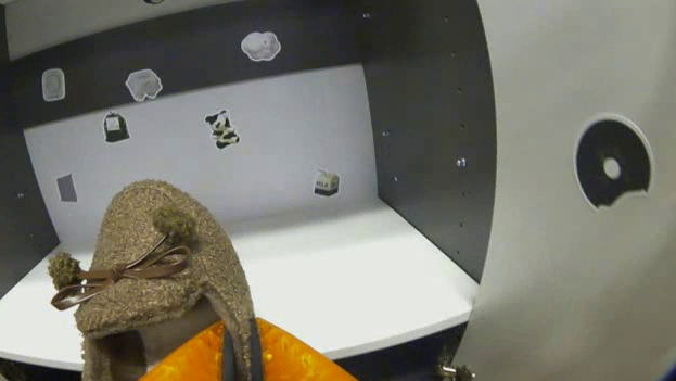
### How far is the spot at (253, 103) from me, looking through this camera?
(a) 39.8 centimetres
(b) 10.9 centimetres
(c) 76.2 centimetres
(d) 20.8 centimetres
a

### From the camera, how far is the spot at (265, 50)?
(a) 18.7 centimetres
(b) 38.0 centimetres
b

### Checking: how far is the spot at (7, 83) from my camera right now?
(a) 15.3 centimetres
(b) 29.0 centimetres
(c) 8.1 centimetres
b

